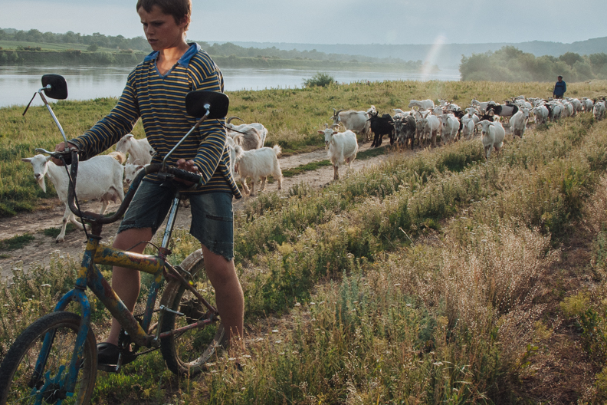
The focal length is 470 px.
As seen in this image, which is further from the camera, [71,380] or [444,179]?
[444,179]

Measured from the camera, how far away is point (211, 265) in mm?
3111

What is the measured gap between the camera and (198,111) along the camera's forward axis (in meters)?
2.53

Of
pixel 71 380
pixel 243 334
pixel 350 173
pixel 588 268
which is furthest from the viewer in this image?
pixel 350 173

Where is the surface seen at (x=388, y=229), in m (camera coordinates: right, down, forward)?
(1.22, 0.39, 7.21)

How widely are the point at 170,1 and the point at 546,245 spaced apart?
531 centimetres

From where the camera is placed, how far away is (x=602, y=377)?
328cm

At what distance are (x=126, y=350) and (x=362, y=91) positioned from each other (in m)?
37.5

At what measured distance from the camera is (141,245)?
294 centimetres

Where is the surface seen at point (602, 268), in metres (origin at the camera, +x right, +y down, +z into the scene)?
(2.91, 0.64, 5.14)

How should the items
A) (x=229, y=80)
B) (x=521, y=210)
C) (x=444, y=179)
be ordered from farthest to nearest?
1. (x=229, y=80)
2. (x=444, y=179)
3. (x=521, y=210)

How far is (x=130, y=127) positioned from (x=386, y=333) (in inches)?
94.8

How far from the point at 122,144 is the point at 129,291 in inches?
347

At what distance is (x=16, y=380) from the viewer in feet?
8.52

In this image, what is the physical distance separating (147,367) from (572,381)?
313cm

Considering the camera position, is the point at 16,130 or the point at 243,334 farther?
the point at 16,130

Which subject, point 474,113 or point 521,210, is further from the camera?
point 474,113

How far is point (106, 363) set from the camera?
2.86m

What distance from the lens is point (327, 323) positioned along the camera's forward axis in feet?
12.9

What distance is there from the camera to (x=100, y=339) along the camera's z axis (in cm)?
405

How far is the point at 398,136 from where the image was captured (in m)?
19.2

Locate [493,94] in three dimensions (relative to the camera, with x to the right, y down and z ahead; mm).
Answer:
(15864, -9172, 42211)

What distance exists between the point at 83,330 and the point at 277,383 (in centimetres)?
123
